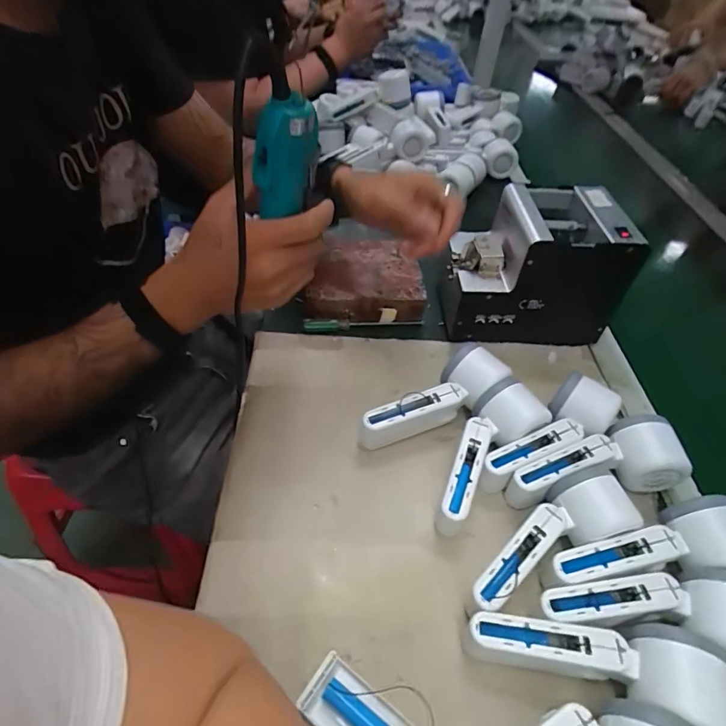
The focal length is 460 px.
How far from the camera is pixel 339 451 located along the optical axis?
1.439 feet

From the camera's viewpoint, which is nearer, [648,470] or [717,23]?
[648,470]

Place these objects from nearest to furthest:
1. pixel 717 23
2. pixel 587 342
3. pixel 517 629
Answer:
pixel 517 629 → pixel 587 342 → pixel 717 23

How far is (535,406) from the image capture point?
0.43 meters

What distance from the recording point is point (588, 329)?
1.731 feet

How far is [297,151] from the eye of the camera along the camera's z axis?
33.5cm

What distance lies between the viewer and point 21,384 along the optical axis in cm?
36.9

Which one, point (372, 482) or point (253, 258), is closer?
point (253, 258)

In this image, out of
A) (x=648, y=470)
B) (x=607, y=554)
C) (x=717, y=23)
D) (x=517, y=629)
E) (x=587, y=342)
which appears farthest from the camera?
(x=717, y=23)

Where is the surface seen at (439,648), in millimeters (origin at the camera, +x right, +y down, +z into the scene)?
(56, 207, 330)

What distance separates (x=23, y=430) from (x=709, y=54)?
5.469ft

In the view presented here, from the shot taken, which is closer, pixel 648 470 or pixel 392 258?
pixel 648 470

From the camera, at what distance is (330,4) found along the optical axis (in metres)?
1.38

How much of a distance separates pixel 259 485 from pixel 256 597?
0.310 ft

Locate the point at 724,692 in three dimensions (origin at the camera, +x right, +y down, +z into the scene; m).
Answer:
(0.224, 0.204, 0.283)

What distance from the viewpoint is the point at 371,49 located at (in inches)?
42.07

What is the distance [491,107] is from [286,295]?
751 mm

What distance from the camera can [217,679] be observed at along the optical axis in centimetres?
23.9

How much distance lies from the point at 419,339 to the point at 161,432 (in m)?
0.35

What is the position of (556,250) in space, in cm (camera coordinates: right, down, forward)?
(19.5, -11.3, 45.8)

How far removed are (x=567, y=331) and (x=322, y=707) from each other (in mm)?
440

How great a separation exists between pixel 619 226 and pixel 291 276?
343 millimetres

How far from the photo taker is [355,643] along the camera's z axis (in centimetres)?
33.0
